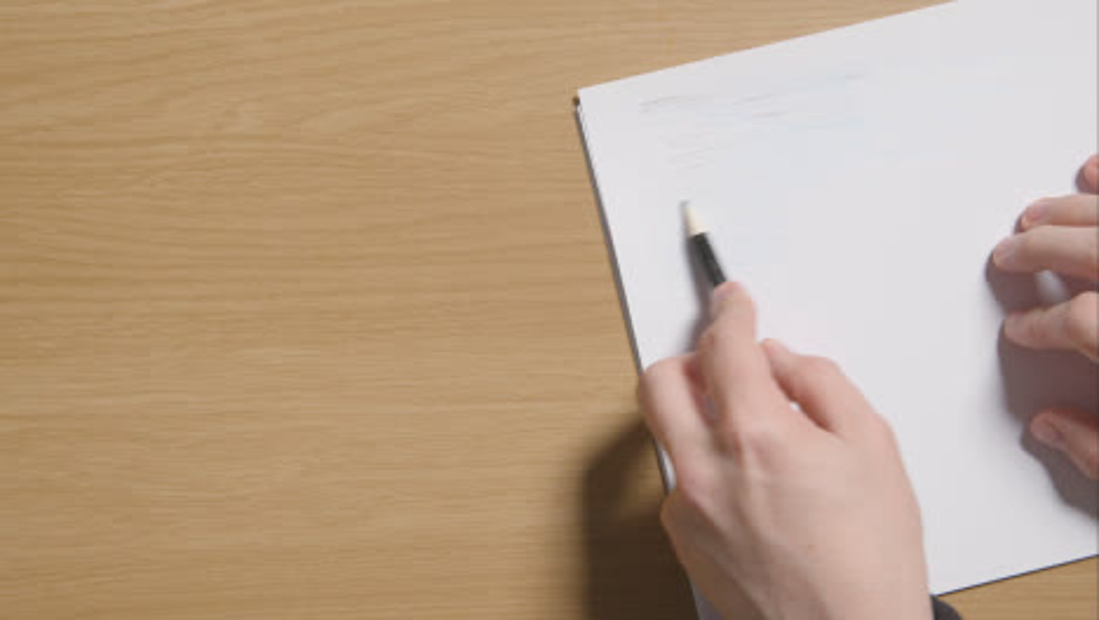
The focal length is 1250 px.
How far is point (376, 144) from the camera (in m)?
0.502
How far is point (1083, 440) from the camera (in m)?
0.477
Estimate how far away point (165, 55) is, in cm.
51.0
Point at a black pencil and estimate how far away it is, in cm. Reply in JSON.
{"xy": [703, 247], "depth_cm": 48.4}
